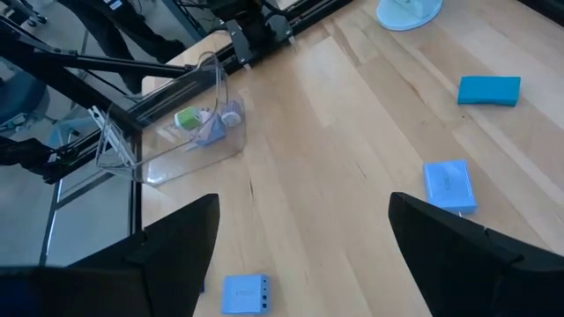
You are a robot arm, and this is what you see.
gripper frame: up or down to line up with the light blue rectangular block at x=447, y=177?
down
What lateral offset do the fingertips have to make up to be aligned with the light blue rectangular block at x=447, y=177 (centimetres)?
right by 17.8
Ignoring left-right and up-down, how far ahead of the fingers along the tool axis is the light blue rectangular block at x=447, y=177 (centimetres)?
19.8
